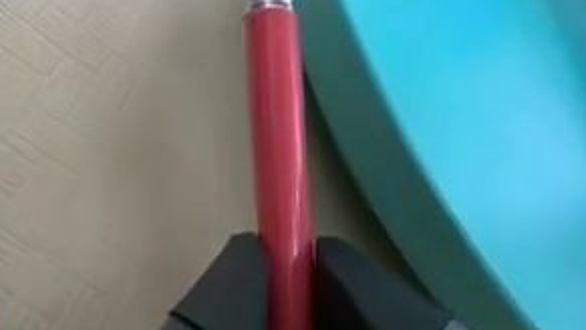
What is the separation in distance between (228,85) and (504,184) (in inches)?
4.25

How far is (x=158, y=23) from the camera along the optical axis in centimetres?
14.3

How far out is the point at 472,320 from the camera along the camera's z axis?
147 mm

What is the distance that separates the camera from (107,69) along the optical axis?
0.423 feet

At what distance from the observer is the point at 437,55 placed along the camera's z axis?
0.725ft

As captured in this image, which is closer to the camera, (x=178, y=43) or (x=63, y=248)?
(x=63, y=248)

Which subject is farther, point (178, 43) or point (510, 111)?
point (510, 111)

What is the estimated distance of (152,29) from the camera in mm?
141

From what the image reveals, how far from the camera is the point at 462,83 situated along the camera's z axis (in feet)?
0.735

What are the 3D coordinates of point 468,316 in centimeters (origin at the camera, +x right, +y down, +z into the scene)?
(3.8, 3.3, 14.7)

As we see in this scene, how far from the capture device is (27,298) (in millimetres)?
103

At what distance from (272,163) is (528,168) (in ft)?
0.516

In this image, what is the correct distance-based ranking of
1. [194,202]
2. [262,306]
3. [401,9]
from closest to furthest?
1. [262,306]
2. [194,202]
3. [401,9]

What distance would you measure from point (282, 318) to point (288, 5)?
4.8cm

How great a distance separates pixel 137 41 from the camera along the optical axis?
0.449ft

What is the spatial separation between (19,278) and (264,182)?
4.4 cm

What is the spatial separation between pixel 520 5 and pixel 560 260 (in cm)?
11.2

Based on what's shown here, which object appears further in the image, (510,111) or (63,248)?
(510,111)

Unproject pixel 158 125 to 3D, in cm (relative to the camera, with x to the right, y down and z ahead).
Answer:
(-2.8, -0.8, 13.3)

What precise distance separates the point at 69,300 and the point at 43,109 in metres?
0.035

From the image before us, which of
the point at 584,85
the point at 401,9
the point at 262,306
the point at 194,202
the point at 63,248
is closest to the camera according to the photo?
the point at 262,306

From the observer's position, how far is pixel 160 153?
0.430 ft

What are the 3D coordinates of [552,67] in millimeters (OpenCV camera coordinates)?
(105, -40, 273)
